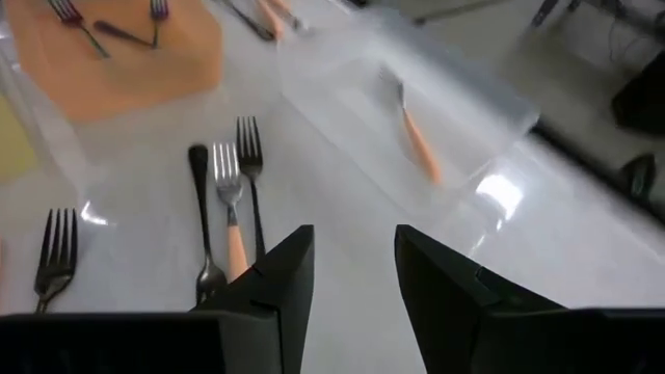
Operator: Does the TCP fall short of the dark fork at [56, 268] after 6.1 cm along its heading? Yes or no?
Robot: yes
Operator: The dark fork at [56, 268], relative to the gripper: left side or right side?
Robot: Left, as far as I can tell.
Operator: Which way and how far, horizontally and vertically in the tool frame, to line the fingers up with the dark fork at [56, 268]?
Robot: Move 22.5 cm left and 9.8 cm down.
